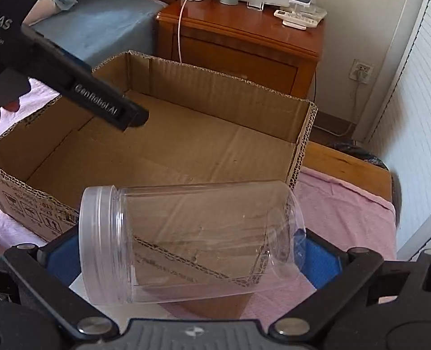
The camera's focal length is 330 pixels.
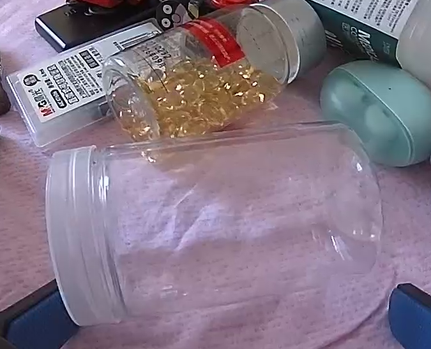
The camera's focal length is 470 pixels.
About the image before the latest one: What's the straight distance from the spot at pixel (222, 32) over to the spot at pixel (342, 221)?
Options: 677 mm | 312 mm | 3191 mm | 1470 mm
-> 677 mm
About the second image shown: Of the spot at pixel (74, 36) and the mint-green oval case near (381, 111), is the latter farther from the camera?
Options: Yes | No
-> No
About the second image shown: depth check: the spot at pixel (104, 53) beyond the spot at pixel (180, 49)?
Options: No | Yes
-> Yes
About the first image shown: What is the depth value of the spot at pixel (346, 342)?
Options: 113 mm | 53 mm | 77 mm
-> 53 mm
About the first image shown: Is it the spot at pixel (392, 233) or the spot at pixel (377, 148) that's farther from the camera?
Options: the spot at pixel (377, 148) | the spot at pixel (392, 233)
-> the spot at pixel (377, 148)
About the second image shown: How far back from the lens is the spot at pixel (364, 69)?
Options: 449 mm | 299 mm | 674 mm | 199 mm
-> 199 mm
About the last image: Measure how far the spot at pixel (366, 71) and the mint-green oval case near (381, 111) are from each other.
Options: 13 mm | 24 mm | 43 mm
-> 24 mm
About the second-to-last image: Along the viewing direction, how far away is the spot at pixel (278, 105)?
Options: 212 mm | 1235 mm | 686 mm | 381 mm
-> 381 mm
